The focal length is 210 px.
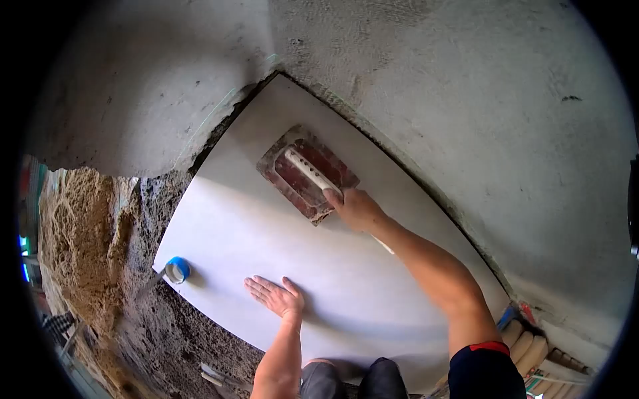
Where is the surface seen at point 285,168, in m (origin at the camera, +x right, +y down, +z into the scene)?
(-0.112, -0.088, 0.462)

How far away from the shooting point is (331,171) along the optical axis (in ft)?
1.515

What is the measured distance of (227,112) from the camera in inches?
17.87

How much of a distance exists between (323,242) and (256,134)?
356 mm

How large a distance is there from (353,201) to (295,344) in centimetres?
36.5

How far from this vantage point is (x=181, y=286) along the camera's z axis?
47.5 cm

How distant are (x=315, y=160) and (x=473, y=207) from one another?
398 millimetres

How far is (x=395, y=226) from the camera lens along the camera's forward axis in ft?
1.194

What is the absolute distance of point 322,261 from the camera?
53.7 centimetres

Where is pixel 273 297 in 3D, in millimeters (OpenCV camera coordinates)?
(-165, 252, 509)

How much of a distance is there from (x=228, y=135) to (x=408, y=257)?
1.794 feet

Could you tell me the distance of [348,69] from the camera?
30.5cm

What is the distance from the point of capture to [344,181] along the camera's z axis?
0.481 m

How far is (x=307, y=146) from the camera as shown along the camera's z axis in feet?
1.541

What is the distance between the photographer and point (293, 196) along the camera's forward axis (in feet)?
1.552

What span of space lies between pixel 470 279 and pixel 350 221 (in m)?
0.252

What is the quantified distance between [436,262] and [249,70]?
55.5 cm

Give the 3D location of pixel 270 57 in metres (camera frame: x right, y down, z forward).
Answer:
(-0.154, -0.367, 0.388)
